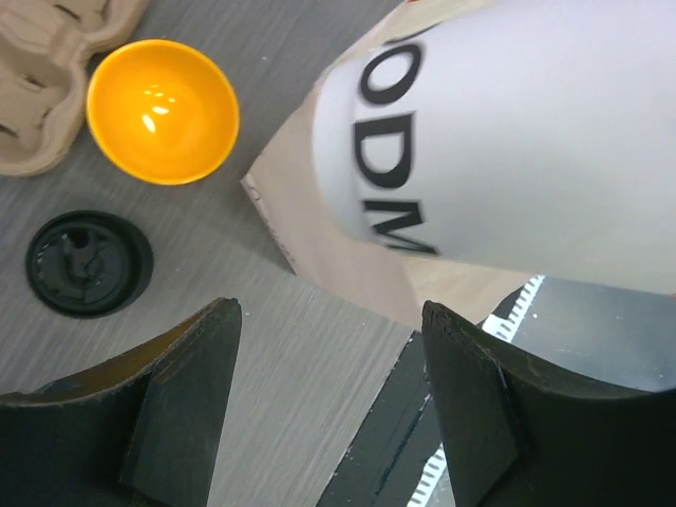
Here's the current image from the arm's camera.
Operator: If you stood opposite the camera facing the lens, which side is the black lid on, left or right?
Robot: right
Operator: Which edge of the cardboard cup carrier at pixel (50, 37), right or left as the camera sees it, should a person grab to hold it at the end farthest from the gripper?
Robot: left
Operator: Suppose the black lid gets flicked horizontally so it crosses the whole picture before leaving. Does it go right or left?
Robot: right
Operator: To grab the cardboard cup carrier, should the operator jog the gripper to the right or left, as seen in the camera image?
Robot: left
